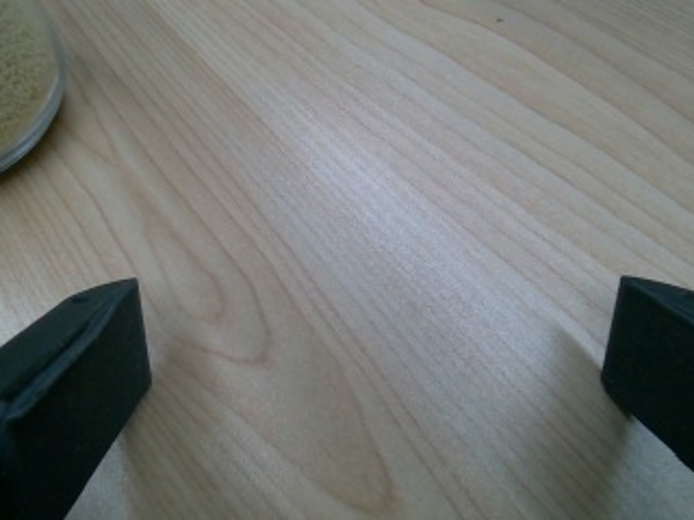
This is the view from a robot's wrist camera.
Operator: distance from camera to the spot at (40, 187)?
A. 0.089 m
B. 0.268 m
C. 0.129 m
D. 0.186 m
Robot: C
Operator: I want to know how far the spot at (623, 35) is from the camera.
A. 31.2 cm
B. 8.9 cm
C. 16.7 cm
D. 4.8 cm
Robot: C
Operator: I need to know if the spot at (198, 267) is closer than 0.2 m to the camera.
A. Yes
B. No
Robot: A
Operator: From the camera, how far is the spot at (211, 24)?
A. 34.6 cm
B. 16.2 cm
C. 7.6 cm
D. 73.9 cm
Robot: B
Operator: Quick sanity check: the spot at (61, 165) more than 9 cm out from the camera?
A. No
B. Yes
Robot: B
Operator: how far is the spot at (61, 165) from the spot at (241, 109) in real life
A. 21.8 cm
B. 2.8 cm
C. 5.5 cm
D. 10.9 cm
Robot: C
